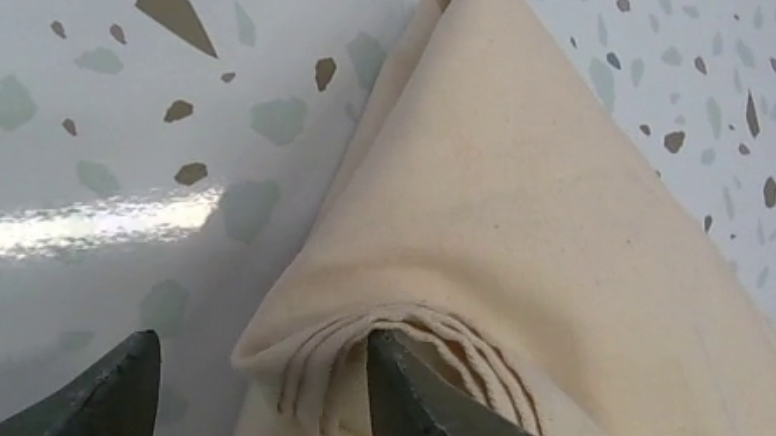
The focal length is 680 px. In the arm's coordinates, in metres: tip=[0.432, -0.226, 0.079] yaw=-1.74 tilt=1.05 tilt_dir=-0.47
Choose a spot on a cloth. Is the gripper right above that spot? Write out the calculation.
Cloth: pixel (494, 224)
Spot straight below the gripper: (235, 339)
Error right in the picture: about 0.078 m
Error up in the picture: about 0.033 m
Picture right, in the arm's axes = (cos(yaw), sin(yaw)) = (cos(-1.74), sin(-1.74)) = (-0.168, -0.986)
Picture up, in the arm's axes = (-sin(yaw), cos(yaw)) = (0.986, -0.168)
Move = error right * picture right + error up * picture up = 0.078 * (-0.168, -0.986) + 0.033 * (0.986, -0.168) = (0.019, -0.082) m
New position = tip + move = (0.432, -0.226) + (0.019, -0.082) = (0.451, -0.308) m
Distance to move = sqrt(0.019^2 + (-0.082)^2) = 0.084 m
Lined up (within 0.02 m)? 0.084 >= 0.02, so no
